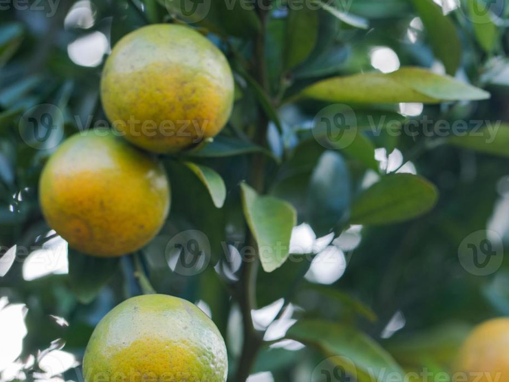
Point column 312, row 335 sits 65 cm from the camera.
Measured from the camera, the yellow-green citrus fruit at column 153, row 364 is 49 cm away.
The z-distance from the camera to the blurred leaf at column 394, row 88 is 59 cm.
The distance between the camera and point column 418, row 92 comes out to 58 cm.
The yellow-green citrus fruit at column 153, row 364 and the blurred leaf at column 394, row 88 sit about 20 cm from each other.
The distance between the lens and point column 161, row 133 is 55 cm.
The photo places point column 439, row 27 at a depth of 66 cm.
